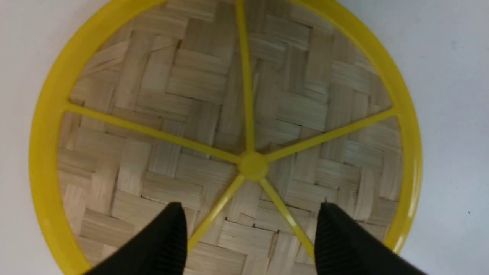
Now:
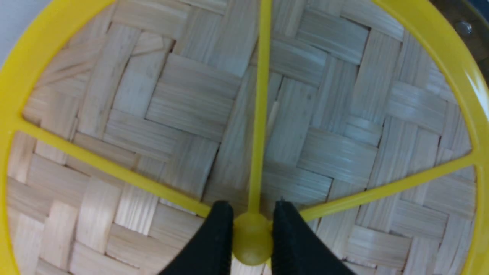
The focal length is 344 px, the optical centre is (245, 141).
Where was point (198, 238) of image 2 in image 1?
on the gripper
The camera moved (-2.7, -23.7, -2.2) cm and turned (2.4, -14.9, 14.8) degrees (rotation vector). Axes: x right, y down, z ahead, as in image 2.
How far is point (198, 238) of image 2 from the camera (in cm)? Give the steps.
Same point in image 1: it moves with the camera, so can't triangulate
Depth by eye ≈ 9.1 cm
